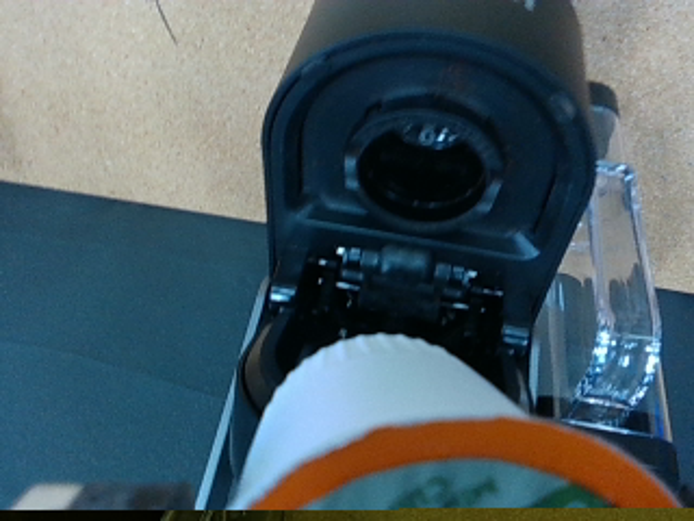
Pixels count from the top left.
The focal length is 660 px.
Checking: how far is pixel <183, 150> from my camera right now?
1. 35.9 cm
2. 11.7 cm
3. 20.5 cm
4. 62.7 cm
4.
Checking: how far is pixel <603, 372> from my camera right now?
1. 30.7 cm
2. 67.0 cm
1.
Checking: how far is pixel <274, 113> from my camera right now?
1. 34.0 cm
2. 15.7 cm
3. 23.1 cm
3.
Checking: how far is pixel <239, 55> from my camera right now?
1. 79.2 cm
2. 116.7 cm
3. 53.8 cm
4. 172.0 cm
3.
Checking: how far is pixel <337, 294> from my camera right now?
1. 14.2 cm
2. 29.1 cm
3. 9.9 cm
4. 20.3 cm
2.
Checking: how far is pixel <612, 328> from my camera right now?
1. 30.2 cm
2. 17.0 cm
1.
